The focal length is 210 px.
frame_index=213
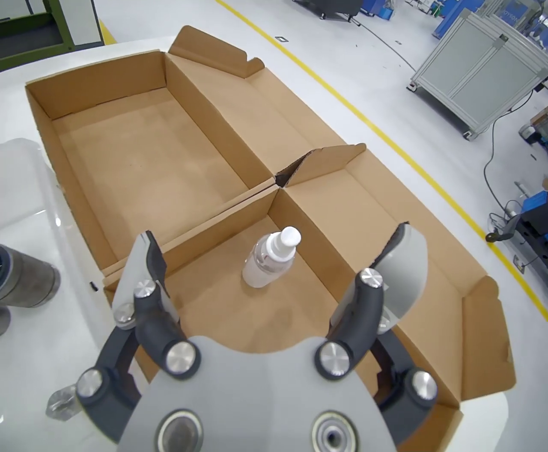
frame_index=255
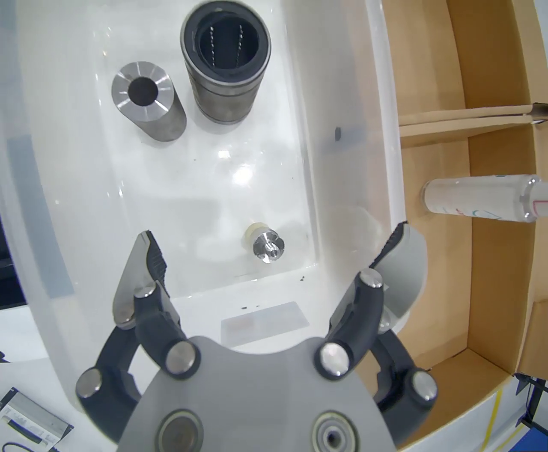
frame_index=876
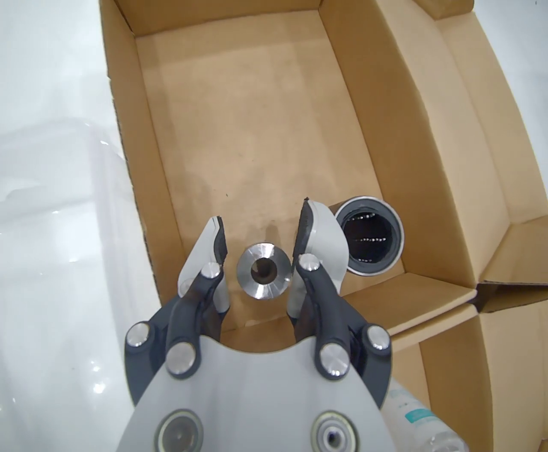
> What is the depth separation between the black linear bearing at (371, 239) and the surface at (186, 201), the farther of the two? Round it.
around 0.04 meters
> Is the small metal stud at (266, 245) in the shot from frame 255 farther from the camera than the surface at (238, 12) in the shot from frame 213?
no
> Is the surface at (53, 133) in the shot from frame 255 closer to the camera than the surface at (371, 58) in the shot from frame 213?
yes
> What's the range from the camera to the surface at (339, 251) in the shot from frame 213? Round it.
around 0.25 meters
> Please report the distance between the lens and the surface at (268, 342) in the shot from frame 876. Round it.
around 0.16 meters
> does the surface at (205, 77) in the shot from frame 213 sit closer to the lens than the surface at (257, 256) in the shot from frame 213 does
no
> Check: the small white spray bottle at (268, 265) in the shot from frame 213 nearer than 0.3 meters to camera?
yes
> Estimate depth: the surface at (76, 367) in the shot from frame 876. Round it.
around 0.17 meters
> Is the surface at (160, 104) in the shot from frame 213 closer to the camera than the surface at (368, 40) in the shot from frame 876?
no
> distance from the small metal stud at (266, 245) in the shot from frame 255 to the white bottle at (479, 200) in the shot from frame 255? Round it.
around 0.20 meters
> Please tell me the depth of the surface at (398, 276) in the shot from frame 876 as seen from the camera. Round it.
around 0.20 meters
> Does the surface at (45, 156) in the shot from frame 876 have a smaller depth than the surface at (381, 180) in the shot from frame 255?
no
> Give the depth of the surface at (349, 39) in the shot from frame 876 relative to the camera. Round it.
around 0.20 meters
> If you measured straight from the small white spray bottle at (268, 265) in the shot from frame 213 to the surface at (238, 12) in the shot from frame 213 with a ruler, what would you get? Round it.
around 3.13 meters
